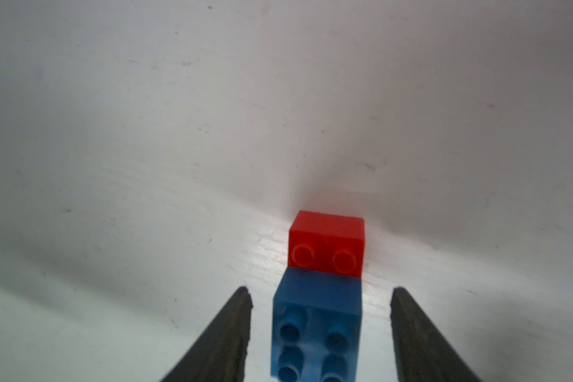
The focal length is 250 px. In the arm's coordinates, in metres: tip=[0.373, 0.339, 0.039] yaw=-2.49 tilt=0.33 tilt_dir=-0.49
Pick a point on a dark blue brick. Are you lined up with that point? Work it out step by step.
Dark blue brick: at (317, 325)
Going straight down, the gripper lands at: (315, 303)
Offset right in the image ≈ 0.002 m
Offset up in the image ≈ -0.003 m
Image right, in the arm's axes = (cos(yaw), sin(yaw)) = (cos(-2.49), sin(-2.49)) = (-0.795, -0.606)
Image up, in the arm's axes = (-sin(yaw), cos(yaw)) = (0.606, -0.795)
Move = offset right · image right + offset up · image up = 0.002 · (-0.795, -0.606) + (-0.003) · (0.606, -0.795) = (-0.003, 0.001) m
Target = tip + move = (0.373, 0.339) + (-0.003, 0.001) = (0.370, 0.340) m
Length of the move = √((-0.003)² + 0.001²) = 0.003 m
Lined up (within 0.02 m)? 0.003 < 0.02, so yes
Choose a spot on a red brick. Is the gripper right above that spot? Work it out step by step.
Red brick: at (324, 241)
Going straight down, the gripper lands at: (315, 303)
Offset right in the image ≈ 0.002 m
Offset up in the image ≈ 0.019 m
Image right, in the arm's axes = (cos(yaw), sin(yaw)) = (cos(-2.49), sin(-2.49)) = (-0.795, -0.606)
Image up, in the arm's axes = (-sin(yaw), cos(yaw)) = (0.606, -0.795)
Move = offset right · image right + offset up · image up = 0.002 · (-0.795, -0.606) + 0.019 · (0.606, -0.795) = (0.010, -0.016) m
Target = tip + move = (0.373, 0.339) + (0.010, -0.016) = (0.383, 0.323) m
Length of the move = √(0.010² + (-0.016)²) = 0.019 m
Lined up (within 0.02 m)? 0.019 < 0.02, so yes
